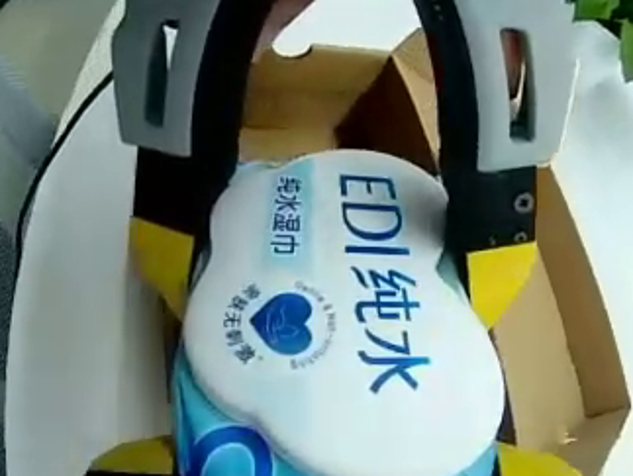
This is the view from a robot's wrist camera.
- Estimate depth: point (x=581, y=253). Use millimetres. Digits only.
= 284
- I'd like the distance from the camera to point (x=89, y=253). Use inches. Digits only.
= 10.0
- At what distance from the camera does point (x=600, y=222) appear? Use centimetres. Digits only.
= 39.2
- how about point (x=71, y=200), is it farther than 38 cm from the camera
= no
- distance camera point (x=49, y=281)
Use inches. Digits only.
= 9.4
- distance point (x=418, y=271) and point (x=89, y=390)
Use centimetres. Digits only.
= 21.5
